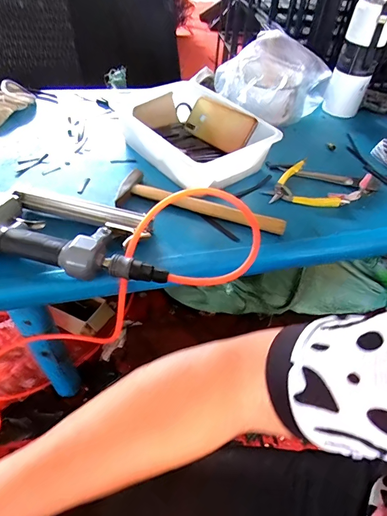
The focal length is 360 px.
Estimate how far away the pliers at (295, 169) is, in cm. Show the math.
Edge pixels: (273, 194), (349, 201)
Actual size across the line of sight ≈ 14.0 cm
Size in the image = √((349 − 273)² + (201 − 194)²) = 76 px
Depth = focal length × actual size ÷ size in the image = 360 × 14.0 ÷ 76 = 66.3 cm
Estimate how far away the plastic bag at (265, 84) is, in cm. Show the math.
Edge pixels: (239, 52), (320, 104)
Actual size across the line of sight ≈ 21.7 cm
Size in the image = √((320 − 239)² + (104 − 52)²) = 96 px
Depth = focal length × actual size ÷ size in the image = 360 × 21.7 ÷ 96 = 81.4 cm
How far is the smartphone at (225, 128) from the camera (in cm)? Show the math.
Edge pixels: (191, 111), (248, 140)
Actual size across the line of sight ≈ 12.8 cm
Size in the image = √((248 − 191)² + (140 − 111)²) = 64 px
Depth = focal length × actual size ÷ size in the image = 360 × 12.8 ÷ 64 = 72.0 cm
